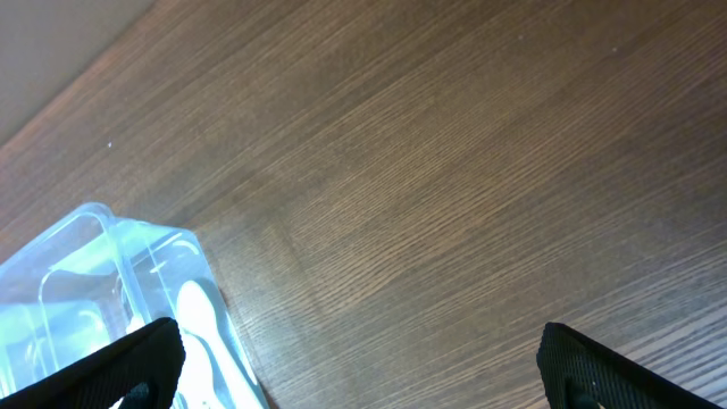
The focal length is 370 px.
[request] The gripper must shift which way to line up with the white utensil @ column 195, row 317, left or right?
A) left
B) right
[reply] A
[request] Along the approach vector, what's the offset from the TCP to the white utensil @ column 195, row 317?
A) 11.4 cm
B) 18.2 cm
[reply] B
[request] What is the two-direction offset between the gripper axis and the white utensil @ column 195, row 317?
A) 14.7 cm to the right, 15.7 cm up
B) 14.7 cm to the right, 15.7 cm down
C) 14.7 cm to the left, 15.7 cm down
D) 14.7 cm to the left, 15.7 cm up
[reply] C
